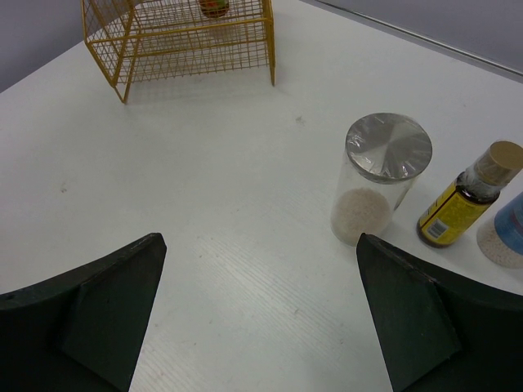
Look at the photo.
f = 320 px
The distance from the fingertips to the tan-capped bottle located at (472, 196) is 22.9 cm.
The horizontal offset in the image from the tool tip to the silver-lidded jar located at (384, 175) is 9.6 cm right.
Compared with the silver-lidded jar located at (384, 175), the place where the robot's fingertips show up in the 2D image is lower.
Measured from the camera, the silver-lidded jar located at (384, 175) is 24.6 cm away.
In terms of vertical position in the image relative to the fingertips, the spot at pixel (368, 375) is further down.
